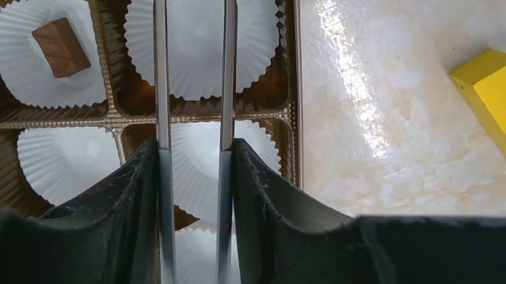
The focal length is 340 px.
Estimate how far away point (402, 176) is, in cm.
22.5
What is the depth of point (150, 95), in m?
0.20
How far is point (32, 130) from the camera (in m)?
0.23
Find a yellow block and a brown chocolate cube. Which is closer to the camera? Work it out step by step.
Yellow block: pixel (488, 77), depth ≈ 17.6 cm
Brown chocolate cube: pixel (55, 36), depth ≈ 21.3 cm
Comparison: 17.6 < 21.3
Closer: yellow block
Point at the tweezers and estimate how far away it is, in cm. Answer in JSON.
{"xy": [227, 141], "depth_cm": 13.4}
